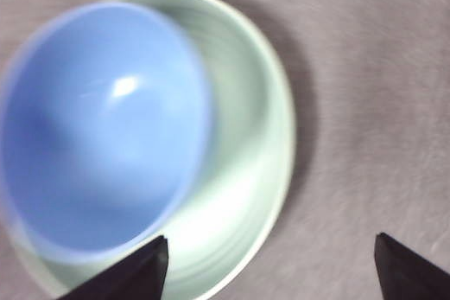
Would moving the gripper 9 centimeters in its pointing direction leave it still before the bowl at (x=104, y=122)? Yes.
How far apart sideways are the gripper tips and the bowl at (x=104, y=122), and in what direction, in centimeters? Left by 11 centimeters.
